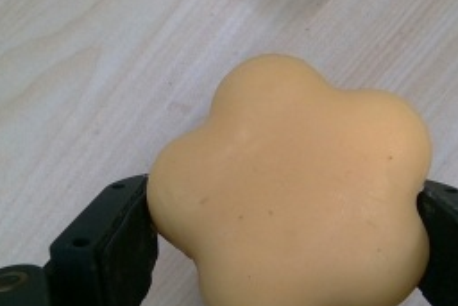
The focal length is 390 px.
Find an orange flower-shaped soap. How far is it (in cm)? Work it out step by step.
Location: (283, 187)
Edges: (148, 193), (413, 202)
Apparent size = √((413 - 148)² + (202 - 193)²) = 265 px
Real size ≈ 5.8 cm
Depth = focal length × real size / apparent size = 390 × 5.8 / 265 = 8.5 cm
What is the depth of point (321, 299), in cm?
7.8
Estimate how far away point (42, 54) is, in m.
0.154
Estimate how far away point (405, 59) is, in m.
0.151
